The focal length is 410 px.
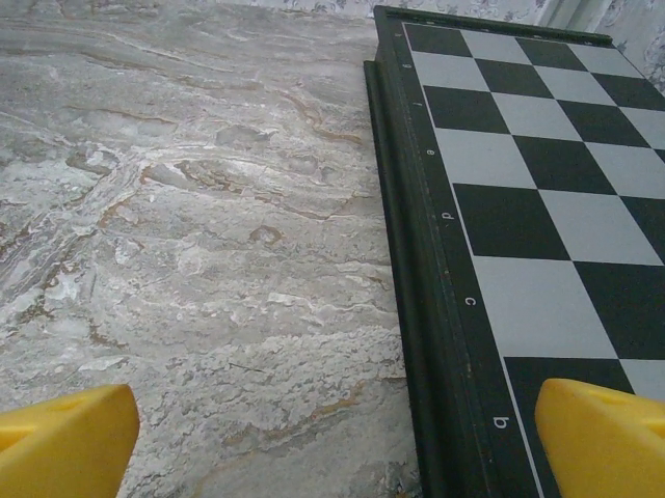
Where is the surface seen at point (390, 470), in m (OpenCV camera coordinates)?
(0.019, 0.076, 0.139)

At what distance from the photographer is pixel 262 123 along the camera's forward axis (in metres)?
0.251

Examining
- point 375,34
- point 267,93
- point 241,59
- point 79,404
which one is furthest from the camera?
point 375,34

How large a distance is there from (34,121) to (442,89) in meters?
0.229

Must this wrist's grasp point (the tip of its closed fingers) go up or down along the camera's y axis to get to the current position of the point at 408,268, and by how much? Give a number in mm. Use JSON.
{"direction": "up", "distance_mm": 28}

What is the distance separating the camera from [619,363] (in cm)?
12.9

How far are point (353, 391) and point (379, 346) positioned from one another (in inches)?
0.89

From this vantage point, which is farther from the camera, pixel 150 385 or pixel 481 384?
pixel 150 385

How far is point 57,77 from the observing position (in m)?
0.255

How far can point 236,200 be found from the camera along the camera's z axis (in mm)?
208

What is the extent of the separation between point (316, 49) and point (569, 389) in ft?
1.013

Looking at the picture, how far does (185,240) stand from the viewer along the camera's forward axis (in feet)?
0.619

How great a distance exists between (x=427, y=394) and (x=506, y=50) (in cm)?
23.6

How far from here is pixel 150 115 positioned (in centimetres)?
24.3

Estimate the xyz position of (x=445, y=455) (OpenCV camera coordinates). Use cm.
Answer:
(3.5, 6.4, 12.5)

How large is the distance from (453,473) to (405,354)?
2.00 inches

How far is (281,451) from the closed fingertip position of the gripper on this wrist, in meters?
0.060

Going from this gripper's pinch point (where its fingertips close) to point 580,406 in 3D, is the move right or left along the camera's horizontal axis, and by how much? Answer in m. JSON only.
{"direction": "right", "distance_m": 0.047}

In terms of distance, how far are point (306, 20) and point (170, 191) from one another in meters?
0.231

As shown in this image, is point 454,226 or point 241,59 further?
point 241,59

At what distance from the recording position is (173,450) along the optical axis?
13.4 centimetres

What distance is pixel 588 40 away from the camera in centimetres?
29.2

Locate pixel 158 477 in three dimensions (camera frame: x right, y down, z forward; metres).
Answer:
(-0.056, 0.074, 0.129)

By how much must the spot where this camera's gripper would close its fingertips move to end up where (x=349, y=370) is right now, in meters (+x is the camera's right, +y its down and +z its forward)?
(0.005, 0.012, 0.066)

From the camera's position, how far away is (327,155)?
24.0cm

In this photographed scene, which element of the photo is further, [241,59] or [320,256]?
[241,59]

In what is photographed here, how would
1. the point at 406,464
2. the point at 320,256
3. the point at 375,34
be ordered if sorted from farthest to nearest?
the point at 375,34
the point at 320,256
the point at 406,464
